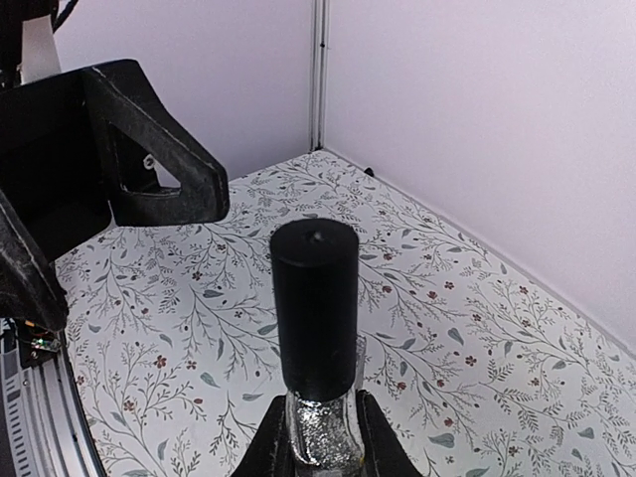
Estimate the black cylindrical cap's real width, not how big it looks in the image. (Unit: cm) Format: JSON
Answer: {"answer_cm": 1.3}
